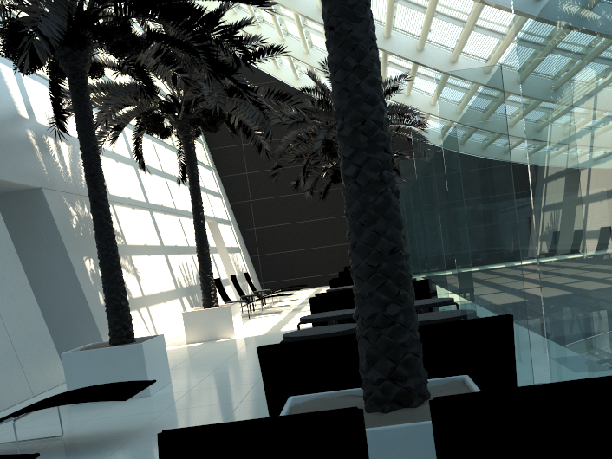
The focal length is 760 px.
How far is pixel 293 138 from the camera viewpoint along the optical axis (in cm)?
2246

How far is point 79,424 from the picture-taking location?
7.69m

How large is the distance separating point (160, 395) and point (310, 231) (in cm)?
2539

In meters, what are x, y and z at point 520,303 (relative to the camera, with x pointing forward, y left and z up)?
(5.84, -1.68, -0.58)

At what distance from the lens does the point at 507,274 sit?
586 centimetres

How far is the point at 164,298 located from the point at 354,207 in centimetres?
1529

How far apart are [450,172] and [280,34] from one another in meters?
22.0

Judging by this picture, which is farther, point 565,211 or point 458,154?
point 458,154

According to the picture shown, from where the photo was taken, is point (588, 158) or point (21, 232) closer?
point (588, 158)

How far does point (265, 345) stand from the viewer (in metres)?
4.79

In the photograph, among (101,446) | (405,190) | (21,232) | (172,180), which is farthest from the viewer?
(172,180)

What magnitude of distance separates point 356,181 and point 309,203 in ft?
100

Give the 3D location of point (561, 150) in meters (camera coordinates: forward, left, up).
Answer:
(3.07, -1.02, 0.31)

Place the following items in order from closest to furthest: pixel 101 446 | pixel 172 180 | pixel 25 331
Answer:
pixel 101 446 → pixel 25 331 → pixel 172 180

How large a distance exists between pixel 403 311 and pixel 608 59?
138cm

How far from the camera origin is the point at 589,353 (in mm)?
3038

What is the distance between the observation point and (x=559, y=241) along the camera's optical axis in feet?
10.0

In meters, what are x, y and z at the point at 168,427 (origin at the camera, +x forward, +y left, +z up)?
(6.92, 1.29, -1.84)

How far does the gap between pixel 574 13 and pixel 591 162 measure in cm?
58

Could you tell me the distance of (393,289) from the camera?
357 cm

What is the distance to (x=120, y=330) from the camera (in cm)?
951

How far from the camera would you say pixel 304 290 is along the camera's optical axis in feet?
106

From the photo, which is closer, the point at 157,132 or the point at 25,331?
the point at 25,331
